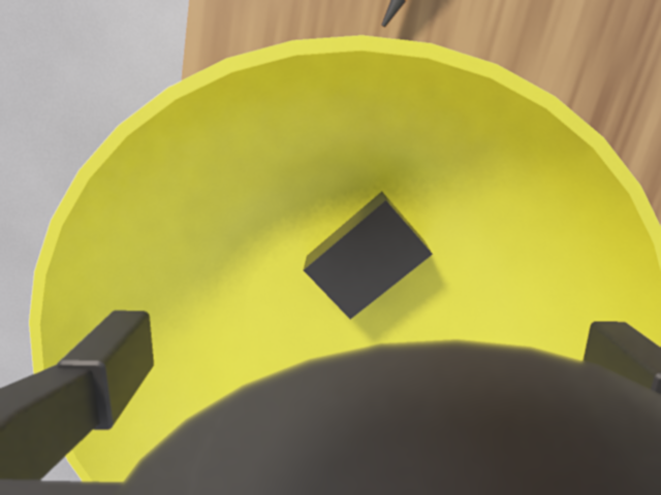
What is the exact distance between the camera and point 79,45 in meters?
0.145

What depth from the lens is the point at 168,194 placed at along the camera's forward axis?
0.135 meters

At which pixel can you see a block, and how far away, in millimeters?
(366, 256), 141 millimeters

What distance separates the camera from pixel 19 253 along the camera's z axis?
6.53 inches

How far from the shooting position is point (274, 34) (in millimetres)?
142

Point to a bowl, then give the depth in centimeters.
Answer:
(289, 175), 14.5 centimeters

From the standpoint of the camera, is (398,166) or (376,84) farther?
(398,166)

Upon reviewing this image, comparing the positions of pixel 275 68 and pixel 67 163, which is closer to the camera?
pixel 275 68

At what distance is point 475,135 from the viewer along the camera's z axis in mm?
125

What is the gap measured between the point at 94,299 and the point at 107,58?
0.076m

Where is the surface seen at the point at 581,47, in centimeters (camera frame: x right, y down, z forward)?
(7.7, -6.1, 14.1)

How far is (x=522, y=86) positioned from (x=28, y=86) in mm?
148

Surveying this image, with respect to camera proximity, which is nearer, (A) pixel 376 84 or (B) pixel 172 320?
(A) pixel 376 84

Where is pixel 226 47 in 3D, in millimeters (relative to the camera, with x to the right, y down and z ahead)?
(-32, -62, 144)

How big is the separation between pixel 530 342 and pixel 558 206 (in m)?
0.051

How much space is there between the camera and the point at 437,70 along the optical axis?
107mm

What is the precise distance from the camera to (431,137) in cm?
13.1

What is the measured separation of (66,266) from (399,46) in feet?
0.336

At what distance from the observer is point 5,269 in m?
0.168
